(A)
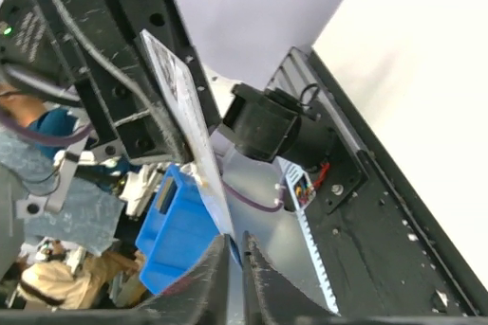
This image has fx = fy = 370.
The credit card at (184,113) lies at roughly 14.8 cm from the camera.
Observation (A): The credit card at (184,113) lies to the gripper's left.
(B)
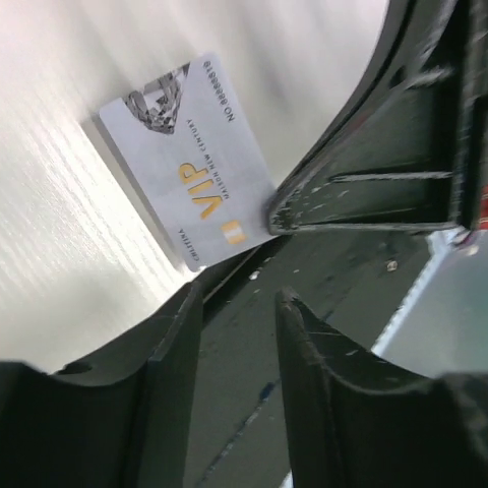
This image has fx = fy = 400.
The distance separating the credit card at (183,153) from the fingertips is 6.8 cm.
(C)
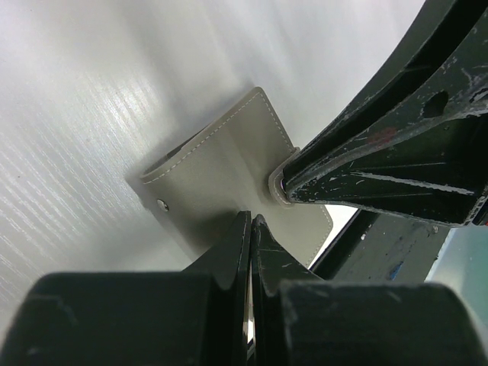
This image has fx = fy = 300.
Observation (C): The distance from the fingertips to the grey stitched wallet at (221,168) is 3.1 cm.
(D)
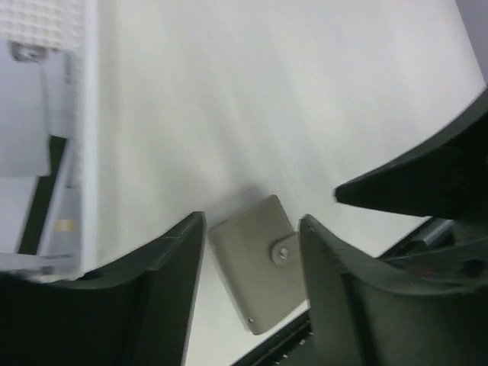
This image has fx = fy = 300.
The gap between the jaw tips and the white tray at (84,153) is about 15.9 cm.
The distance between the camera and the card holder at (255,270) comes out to 26.6 cm.
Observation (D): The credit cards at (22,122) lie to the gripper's left.
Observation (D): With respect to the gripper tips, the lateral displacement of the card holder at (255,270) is 0.6 cm to the right.
